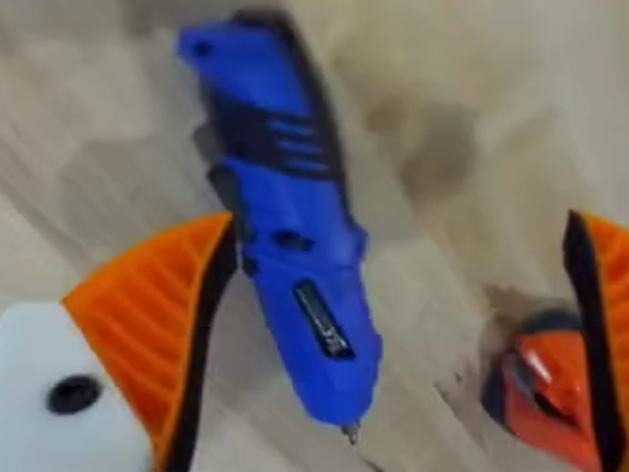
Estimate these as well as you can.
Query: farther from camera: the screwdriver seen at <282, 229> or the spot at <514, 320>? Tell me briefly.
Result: Farther: the spot at <514, 320>
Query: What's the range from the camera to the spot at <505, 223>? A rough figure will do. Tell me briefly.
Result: Close to 37 centimetres.
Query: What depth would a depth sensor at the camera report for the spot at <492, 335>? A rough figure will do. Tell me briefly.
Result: Around 41 centimetres.
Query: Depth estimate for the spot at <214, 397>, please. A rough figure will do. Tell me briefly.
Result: 36 centimetres or so.
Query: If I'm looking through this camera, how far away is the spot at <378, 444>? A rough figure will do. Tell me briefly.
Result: Close to 42 centimetres.
